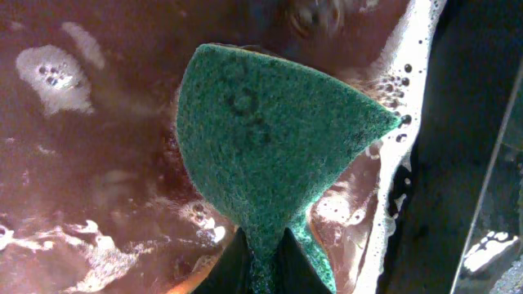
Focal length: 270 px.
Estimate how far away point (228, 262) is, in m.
0.07
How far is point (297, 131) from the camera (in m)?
0.08
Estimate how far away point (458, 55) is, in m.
0.09
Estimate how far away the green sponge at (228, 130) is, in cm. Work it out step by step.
Real size ≈ 5.5 cm
Opposite edges: (179, 93), (318, 198)
Size in pixels = √((318 − 179)² + (198 − 93)²) = 174 px
Distance from the camera = focal length × real size / size in pixels = 270 × 5.5 / 174 = 8.5 cm
